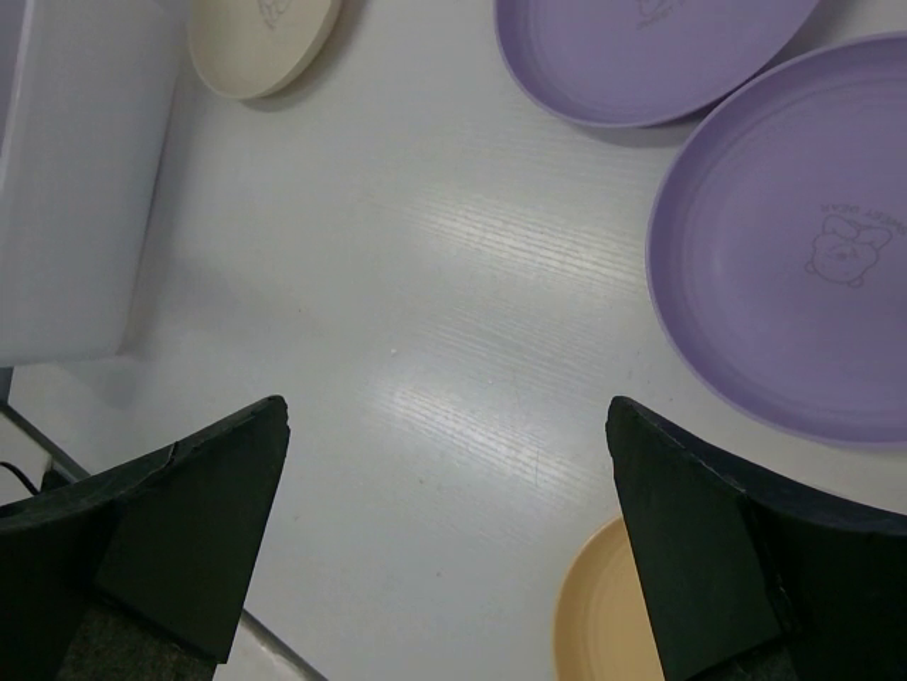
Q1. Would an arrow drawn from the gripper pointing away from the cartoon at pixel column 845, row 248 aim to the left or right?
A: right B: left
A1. B

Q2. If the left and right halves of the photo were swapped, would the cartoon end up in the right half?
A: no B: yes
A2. A

